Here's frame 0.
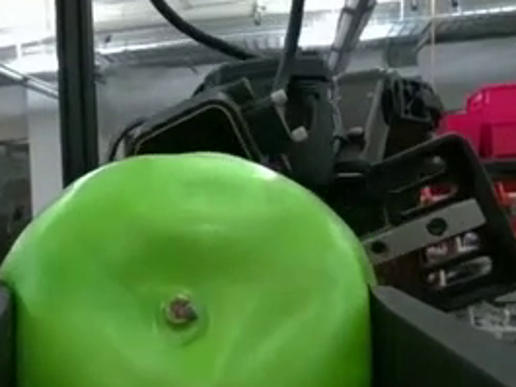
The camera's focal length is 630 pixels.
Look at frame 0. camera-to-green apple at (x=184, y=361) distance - 89 mm
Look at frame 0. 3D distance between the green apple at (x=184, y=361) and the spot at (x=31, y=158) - 5380 mm
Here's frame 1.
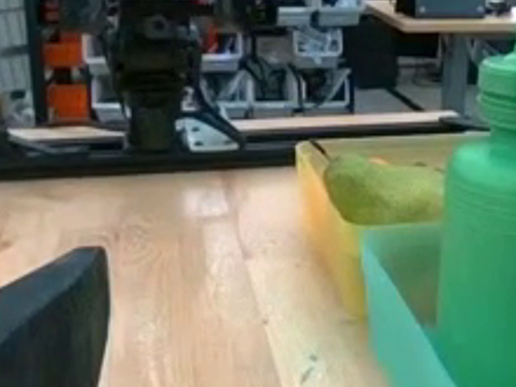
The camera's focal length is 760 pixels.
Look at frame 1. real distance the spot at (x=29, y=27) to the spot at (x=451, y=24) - 1375 mm
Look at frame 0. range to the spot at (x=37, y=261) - 97 mm
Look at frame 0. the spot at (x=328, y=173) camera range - 318 mm
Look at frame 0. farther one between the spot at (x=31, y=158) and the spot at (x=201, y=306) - the spot at (x=31, y=158)
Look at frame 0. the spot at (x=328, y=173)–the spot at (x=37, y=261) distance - 232 mm
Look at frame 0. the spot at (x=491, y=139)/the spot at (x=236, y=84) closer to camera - the spot at (x=236, y=84)
